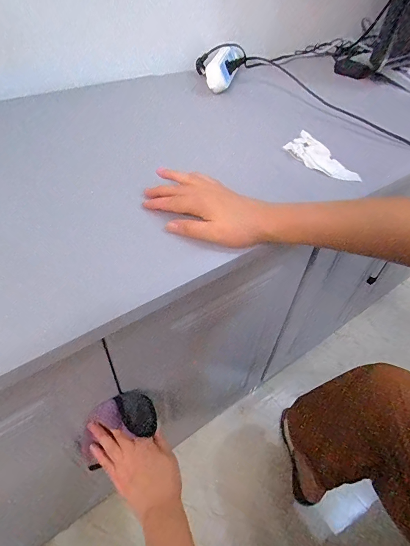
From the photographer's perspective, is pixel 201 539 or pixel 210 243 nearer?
pixel 210 243

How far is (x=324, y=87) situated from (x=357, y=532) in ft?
3.841

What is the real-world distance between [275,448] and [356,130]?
82.5cm

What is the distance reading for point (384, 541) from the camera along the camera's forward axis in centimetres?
75.8

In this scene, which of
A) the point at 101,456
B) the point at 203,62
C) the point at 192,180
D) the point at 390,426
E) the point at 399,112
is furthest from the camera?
the point at 399,112

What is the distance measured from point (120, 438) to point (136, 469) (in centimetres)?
4.5

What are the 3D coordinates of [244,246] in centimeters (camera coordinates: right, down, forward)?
(4.4, -3.0, 36.5)

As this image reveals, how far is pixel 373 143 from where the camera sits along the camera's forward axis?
618 mm

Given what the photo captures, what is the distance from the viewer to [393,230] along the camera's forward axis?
1.047 feet

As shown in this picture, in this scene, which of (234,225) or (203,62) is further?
(203,62)

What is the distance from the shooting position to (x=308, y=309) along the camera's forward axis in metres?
1.192

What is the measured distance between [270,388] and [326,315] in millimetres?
351

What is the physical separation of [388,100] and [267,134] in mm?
362

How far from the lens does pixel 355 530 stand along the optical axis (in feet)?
2.574

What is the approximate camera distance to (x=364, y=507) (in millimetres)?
797

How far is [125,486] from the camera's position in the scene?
437mm

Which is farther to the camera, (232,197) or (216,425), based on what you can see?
(216,425)

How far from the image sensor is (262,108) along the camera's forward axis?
0.737m

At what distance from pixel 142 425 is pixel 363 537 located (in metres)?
0.694

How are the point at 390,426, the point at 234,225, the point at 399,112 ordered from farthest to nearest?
the point at 399,112 > the point at 390,426 > the point at 234,225

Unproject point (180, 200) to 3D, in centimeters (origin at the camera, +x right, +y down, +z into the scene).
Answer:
(-2.9, -8.4, 38.3)

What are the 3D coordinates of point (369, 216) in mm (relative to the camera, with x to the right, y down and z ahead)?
(159, -54, 317)

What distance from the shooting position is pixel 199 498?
0.818m
